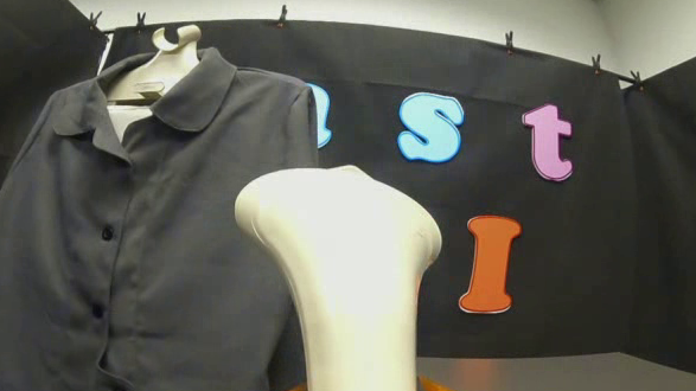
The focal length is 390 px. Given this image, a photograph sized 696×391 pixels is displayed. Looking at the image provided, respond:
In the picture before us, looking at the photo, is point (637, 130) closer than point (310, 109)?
No

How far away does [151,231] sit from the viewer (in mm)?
385

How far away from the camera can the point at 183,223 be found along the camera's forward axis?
39.0 centimetres

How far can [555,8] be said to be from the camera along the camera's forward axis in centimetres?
209.2

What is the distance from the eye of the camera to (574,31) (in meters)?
2.049

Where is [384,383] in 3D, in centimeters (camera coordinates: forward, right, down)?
(10.5, 1.1, 6.5)

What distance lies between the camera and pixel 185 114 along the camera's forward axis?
41.7 cm

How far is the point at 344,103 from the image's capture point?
1159 millimetres

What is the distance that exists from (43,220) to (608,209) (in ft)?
4.774

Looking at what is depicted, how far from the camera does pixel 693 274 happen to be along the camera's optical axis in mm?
815

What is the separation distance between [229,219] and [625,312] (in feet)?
4.215

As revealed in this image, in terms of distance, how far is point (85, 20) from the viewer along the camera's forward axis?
3.705 feet

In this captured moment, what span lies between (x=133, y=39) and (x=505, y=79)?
145.5 cm

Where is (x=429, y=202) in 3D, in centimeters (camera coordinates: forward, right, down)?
(109.2, 23.3, 1.9)

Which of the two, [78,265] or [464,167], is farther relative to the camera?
[464,167]

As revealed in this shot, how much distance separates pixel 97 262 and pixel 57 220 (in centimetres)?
9.3

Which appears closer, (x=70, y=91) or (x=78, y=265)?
(x=78, y=265)

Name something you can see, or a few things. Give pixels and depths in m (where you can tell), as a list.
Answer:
- plain dark grey shirt [131, 281]: 0.365 m
- cream-white steamer [355, 353]: 0.111 m
- cream hanger [168, 61]
